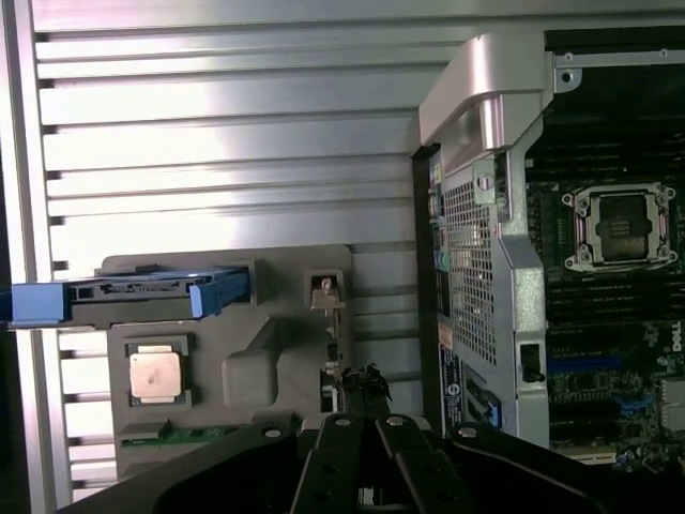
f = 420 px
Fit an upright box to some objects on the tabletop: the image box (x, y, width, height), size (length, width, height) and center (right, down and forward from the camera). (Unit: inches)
1. silver computer case: [418, 33, 139, 414]; [8.1, 1.8, 6.6]; [3.6, -0.4, 11.6] in

